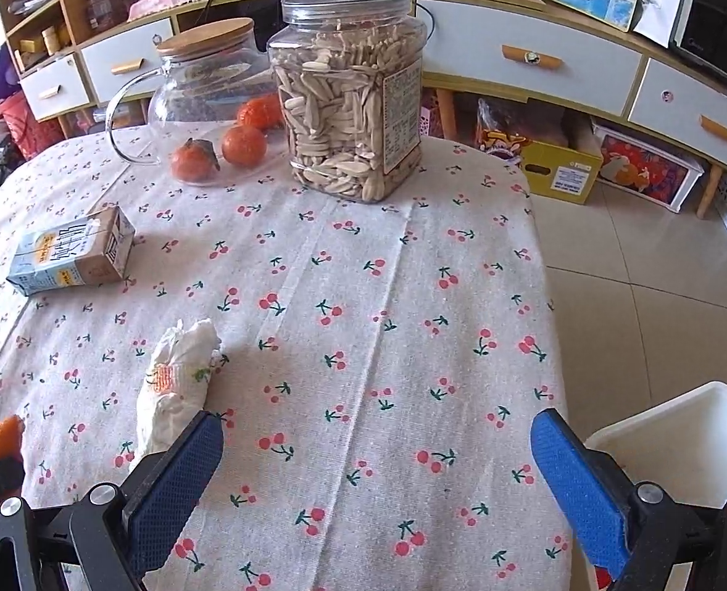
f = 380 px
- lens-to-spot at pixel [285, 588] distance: 0.135 metres
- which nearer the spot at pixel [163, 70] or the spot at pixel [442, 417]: the spot at pixel [442, 417]
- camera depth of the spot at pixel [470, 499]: 0.162 metres
